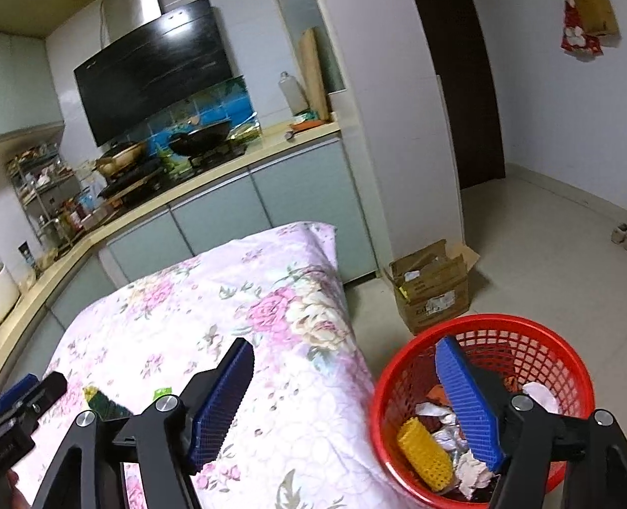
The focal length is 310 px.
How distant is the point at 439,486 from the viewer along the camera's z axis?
0.217 m

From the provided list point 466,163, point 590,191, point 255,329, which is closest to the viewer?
point 255,329

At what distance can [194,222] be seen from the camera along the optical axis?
119.4 centimetres

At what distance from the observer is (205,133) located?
1.213m

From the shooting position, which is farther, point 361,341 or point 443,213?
point 361,341

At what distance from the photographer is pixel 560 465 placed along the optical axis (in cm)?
13.4

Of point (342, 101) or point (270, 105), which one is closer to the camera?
point (342, 101)

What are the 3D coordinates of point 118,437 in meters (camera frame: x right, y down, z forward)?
(-0.056, 0.049, 0.061)

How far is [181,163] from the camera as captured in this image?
1.589 metres

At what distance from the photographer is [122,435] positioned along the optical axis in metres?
0.062

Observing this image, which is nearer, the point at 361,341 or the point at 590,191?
the point at 361,341

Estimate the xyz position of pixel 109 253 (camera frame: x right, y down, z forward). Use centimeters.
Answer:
(-92.0, -1.2, 116.5)

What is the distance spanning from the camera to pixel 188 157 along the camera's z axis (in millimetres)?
1334

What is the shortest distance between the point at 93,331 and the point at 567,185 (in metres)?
2.395

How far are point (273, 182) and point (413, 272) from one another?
65.0 centimetres

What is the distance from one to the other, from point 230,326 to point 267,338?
2.81 inches

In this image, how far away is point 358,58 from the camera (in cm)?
79.7

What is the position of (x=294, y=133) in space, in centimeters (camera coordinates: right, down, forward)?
(-8.2, -47.5, 114.9)

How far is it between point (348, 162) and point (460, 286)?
2.162ft

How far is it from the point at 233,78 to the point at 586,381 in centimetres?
179.5

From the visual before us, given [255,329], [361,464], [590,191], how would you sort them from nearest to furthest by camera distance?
[361,464], [255,329], [590,191]

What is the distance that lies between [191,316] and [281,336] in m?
0.187

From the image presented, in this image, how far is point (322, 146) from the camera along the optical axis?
116.4cm
